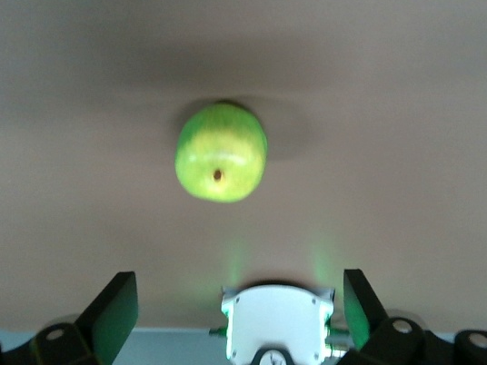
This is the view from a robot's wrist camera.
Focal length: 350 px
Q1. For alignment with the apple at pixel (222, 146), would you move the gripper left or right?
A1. left

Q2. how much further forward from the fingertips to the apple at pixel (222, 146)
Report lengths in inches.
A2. 4.4in

